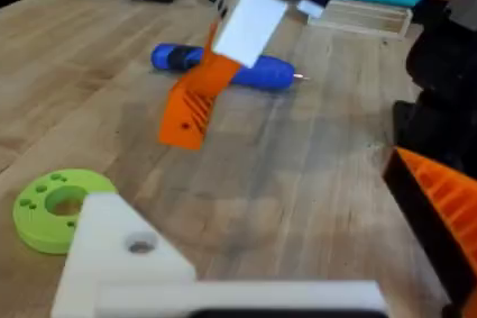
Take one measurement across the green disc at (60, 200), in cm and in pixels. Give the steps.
Real span ~ 8.5 cm
Edge pixels: (27, 242), (85, 170)
Apparent span = sqrt((85 - 27)**2 + (242 - 170)**2) = 92 px
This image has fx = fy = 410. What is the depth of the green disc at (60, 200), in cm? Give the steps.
Distance from the camera = focal length * real span / apparent span = 410 * 8.5 / 92 = 37.9 cm
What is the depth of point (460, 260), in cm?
11.6
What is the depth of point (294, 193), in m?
0.41
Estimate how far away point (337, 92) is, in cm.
59.5
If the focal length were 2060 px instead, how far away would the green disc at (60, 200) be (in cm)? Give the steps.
Distance from the camera = focal length * real span / apparent span = 2060 * 8.5 / 92 = 190.3 cm
